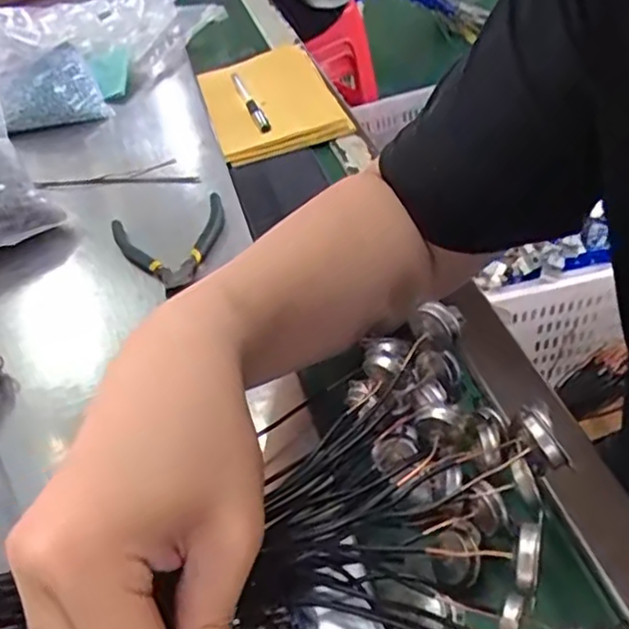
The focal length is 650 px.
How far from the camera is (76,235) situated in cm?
54.6

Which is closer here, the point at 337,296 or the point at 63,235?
the point at 337,296

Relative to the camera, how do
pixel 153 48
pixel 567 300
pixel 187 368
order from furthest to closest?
pixel 567 300
pixel 153 48
pixel 187 368

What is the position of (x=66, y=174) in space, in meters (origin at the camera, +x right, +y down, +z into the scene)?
(-0.281, -0.158, 0.739)

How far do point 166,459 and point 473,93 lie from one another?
246mm

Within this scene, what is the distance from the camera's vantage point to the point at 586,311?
1146 mm

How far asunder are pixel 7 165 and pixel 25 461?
27.2 centimetres

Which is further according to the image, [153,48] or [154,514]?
[153,48]

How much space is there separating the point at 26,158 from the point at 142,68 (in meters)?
0.175

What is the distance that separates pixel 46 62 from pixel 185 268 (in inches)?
14.25

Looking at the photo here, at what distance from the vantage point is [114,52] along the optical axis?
2.585 ft

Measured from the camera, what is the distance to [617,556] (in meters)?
0.312

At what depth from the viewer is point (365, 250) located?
38.1 cm

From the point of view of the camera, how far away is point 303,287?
0.332m

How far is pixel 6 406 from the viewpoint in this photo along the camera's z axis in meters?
0.426

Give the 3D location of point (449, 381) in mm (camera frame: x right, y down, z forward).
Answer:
(68, 34, 330)

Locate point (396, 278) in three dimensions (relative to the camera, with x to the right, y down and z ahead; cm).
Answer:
(4.6, -2.0, 37.1)

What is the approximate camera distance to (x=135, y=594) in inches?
7.51

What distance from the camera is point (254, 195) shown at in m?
0.615

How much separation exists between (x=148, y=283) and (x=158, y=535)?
31.3 centimetres

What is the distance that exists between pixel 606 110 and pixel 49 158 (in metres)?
0.602

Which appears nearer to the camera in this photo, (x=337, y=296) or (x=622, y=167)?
(x=622, y=167)

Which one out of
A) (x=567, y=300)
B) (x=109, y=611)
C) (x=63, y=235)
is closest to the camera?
(x=109, y=611)
